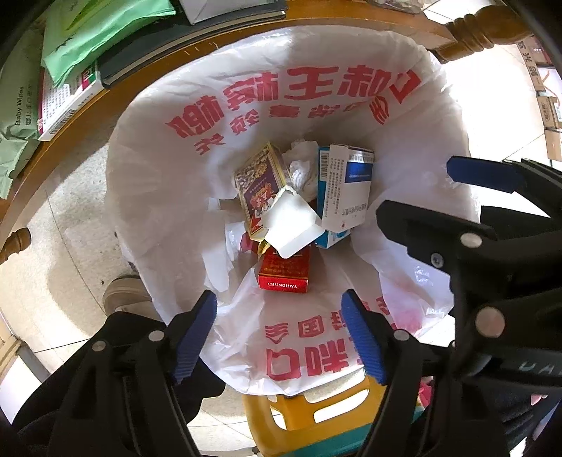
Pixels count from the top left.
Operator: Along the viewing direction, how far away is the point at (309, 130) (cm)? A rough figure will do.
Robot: I'd estimate 20 centimetres.
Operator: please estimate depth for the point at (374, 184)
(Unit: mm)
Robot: About 210 millimetres from the camera.
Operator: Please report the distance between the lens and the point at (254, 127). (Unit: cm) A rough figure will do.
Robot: Around 16 centimetres.
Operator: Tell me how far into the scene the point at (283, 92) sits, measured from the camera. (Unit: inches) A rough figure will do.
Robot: Somewhere near 5 inches.
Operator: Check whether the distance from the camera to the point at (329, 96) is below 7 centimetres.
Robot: No.
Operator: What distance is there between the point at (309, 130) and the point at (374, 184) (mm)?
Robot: It comes to 89 millimetres.
